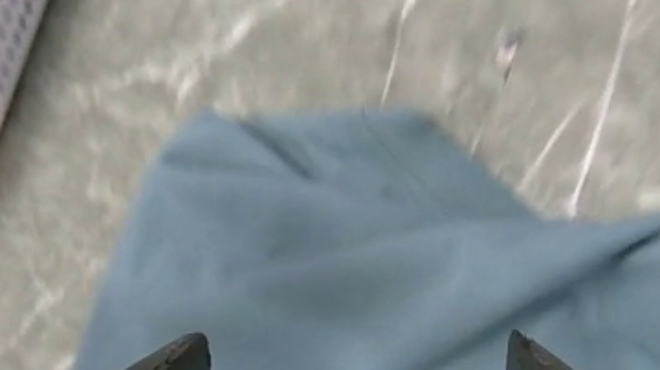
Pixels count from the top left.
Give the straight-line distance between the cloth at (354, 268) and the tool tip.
about 13.6 centimetres
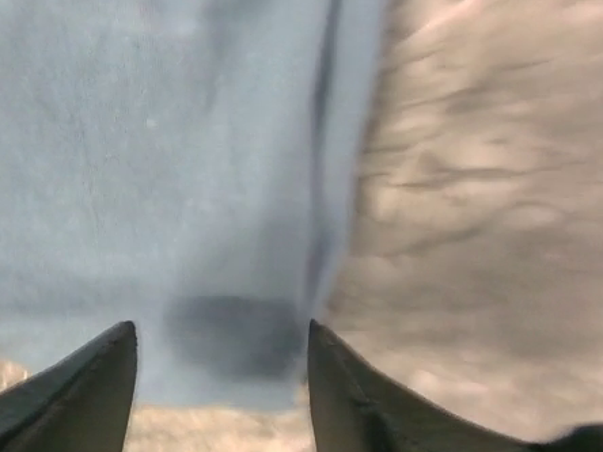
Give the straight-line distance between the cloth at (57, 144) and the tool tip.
about 7.0 centimetres
